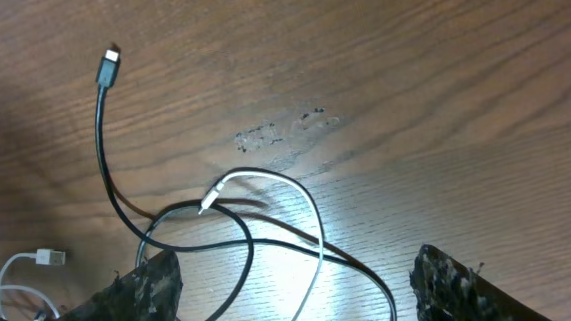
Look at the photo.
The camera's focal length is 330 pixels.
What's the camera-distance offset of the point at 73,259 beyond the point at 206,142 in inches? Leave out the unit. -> 2.2
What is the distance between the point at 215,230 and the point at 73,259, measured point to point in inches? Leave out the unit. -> 6.0
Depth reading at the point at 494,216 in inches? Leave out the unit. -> 9.6
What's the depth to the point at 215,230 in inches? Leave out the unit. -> 11.1
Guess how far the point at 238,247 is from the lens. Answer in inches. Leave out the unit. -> 11.1
